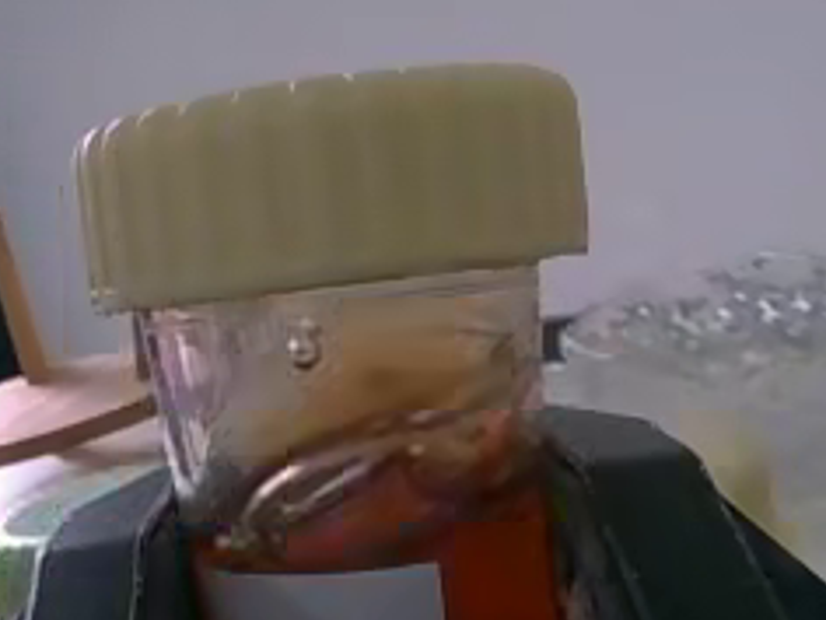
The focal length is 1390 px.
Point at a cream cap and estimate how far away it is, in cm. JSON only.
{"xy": [274, 187], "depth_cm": 7.8}
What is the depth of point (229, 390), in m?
0.086
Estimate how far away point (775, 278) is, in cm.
46.2
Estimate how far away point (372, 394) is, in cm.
8.4
